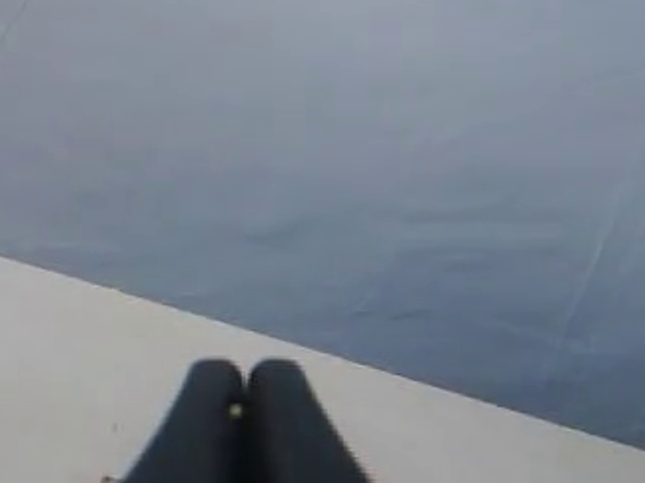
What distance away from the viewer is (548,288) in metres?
1.067

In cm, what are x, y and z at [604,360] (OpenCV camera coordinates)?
(30.5, 12.7, 112.2)

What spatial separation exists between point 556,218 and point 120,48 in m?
0.479

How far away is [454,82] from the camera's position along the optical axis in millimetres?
945

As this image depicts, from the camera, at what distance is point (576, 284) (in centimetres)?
107.3

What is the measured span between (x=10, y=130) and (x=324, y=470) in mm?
815

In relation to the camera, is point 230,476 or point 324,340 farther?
point 324,340

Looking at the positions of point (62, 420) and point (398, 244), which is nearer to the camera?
point (62, 420)

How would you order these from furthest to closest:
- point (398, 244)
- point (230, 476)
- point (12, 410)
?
point (398, 244) > point (12, 410) > point (230, 476)

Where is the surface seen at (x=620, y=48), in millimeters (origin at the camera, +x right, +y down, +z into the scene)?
(286, -188, 973)

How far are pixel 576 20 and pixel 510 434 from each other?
390mm

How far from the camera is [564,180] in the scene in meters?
1.019

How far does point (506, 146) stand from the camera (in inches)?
38.86

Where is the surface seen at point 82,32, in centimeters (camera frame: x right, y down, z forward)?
(-20.8, -18.1, 83.1)

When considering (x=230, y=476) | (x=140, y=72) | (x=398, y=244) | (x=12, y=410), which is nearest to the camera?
(x=230, y=476)

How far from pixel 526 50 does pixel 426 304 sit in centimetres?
27.7

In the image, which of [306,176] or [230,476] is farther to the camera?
[306,176]

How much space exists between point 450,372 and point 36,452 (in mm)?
589

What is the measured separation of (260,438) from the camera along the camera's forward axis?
0.320 ft

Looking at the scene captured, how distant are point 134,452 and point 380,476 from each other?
0.191 metres

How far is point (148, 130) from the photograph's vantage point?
0.884m

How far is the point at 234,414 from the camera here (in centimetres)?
10.1

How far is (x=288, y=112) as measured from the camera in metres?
0.914
